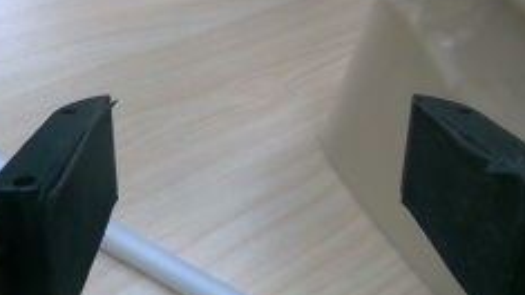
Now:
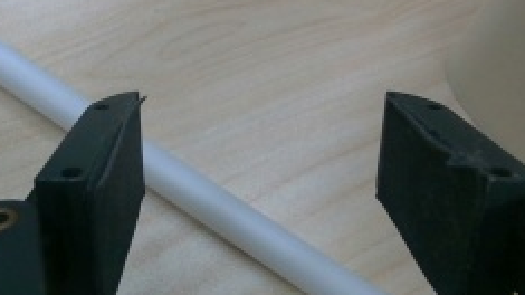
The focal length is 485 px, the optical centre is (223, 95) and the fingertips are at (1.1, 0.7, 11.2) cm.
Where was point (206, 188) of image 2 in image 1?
[144, 245]
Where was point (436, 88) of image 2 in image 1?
[314, 155]
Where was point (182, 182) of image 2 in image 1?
[126, 242]
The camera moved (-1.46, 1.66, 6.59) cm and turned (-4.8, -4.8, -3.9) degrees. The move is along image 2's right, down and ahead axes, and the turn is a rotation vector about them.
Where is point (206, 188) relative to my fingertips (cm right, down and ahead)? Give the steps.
Match in image 1: (144, 245)
Lens distortion: small
Without the rotation = (144, 245) rotated by (4.8, 4.8, 3.9) degrees = (178, 196)
Parallax in x = 178 - 206 = -28 px
Pixels from centre = 178 - 223 = -45 px
Depth = (focal length × move right - pixels from centre × move ahead) / parallax = (485 × (-1.46) - (-45) × 6.59) / (-28) = (-708.1 - (-296.55)) / (-28) = -411.55 / (-28) = 14.7 cm
Right of the camera = (x - centre x) × depth / focal length = (206 - 223) × 14.7 / 485 = -0.5 cm
Down from the camera = (y - centre y) × depth / focal length = (188 - 95) × 14.7 / 485 = 2.8 cm
From the fingertips = (right, down, depth) - fingertips = (-0.5, 2.8, 14.7) - (1.1, 0.7, 11.2) = (-1.6, 2.1, 3.5) cm
If I closed now, would that point be between the fingertips? no
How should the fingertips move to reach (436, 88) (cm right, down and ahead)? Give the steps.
Match in image 1: (314, 155)
Lens distortion: small
Without the rotation = (314, 155) rotated by (4.8, 4.8, 3.9) degrees = (353, 122)
Parallax in x = 353 - 436 = -83 px
Pixels from centre = 353 - 223 = 130 px
Depth = (focal length × move right - pixels from centre × move ahead) / parallax = (485 × (-1.46) - 130 × 6.59) / (-83) = (-708.1 - 856.7) / (-83) = -1564.8 / (-83) = 18.9 cm
Right of the camera = (x - centre x) × depth / focal length = (436 - 223) × 18.9 / 485 = 8.3 cm
Down from the camera = (y - centre y) × depth / focal length = (88 - 95) × 18.9 / 485 = -0.3 cm
From the fingertips = (right, down, depth) - fingertips = (8.3, -0.3, 18.9) - (1.1, 0.7, 11.2) = (7.2, -1.0, 7.7) cm
If I closed now, would that point be between the fingertips? no
